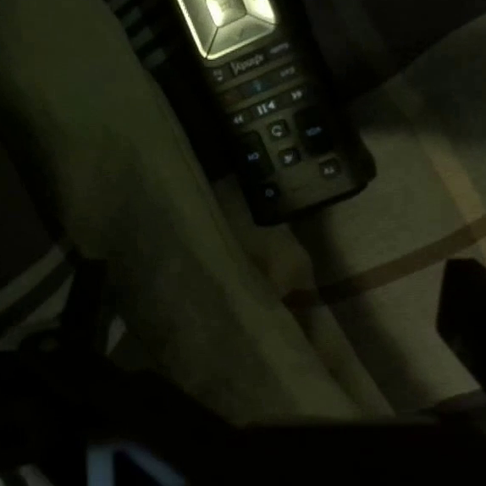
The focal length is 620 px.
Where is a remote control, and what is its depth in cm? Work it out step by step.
Pixel: (297, 153)
Edge pixels: (198, 59), (302, 17)
Apparent span = sqrt((302 - 198)**2 + (59 - 17)**2) = 112 px
True span ~ 4.6 cm
Distance = focal length * true span / apparent span = 620 * 4.6 / 112 = 25.5 cm
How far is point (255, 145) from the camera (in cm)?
27.5
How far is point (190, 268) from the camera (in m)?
0.261
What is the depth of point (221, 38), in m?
0.261
